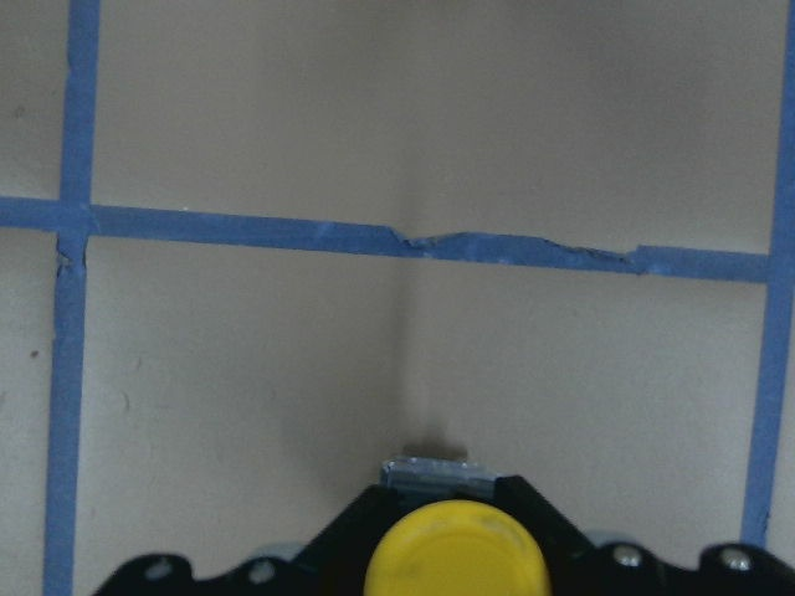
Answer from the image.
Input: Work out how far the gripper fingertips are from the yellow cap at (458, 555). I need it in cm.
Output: 4.0 centimetres
